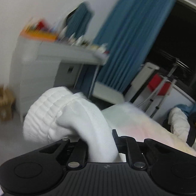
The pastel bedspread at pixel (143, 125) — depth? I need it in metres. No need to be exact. 0.5 m
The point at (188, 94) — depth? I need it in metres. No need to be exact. 1.3 m
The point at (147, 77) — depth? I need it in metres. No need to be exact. 1.1 m
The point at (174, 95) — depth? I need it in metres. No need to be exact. 1.4 m
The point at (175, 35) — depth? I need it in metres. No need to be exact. 1.3 m
